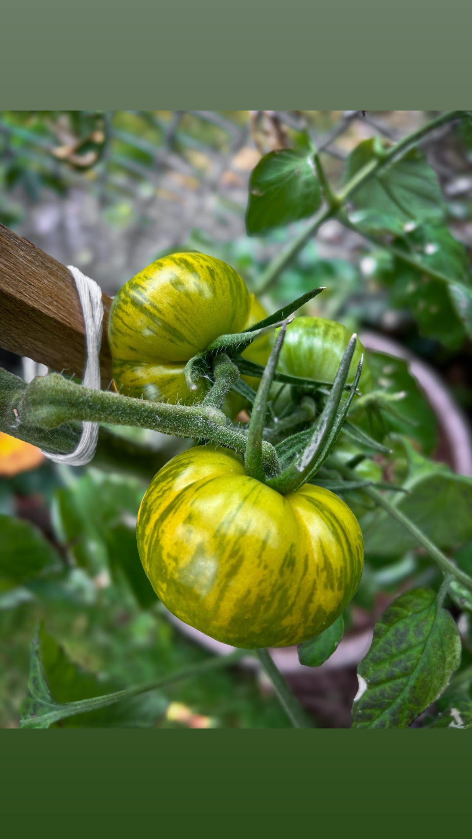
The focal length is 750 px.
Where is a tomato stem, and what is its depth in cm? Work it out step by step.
Position in the image: (124, 411)
Edges: (13, 396), (272, 446)
Apparent span = √((272 - 13)² + (446 - 396)²) = 264 px
Real span ≈ 6.6 cm
Depth = focal length × real span / apparent span = 750 × 6.6 / 264 = 18.8 cm
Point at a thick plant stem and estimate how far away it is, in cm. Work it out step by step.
Position in the image: (343, 198)
Edges: (254, 289), (463, 111)
Apparent span = √((463 - 254)² + (289 - 111)²) = 275 px
Real span ≈ 11.6 cm
Depth = focal length × real span / apparent span = 750 × 11.6 / 275 = 31.6 cm
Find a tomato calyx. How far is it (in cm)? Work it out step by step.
Position in the image: (241, 341)
Edges: (186, 378), (323, 288)
Apparent span = √((323 - 186)² + (378 - 288)²) = 164 px
Real span ≈ 4.6 cm
Depth = focal length × real span / apparent span = 750 × 4.6 / 164 = 21.0 cm
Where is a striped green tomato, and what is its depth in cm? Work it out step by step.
Position in the image: (246, 551)
Edges: (142, 504), (350, 598)
Apparent span = √((350 - 142)² + (598 - 504)²) = 228 px
Real span ≈ 5.7 cm
Depth = focal length × real span / apparent span = 750 × 5.7 / 228 = 18.8 cm
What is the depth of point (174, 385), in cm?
22.2
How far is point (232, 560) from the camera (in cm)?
18.0
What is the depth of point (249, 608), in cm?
18.2
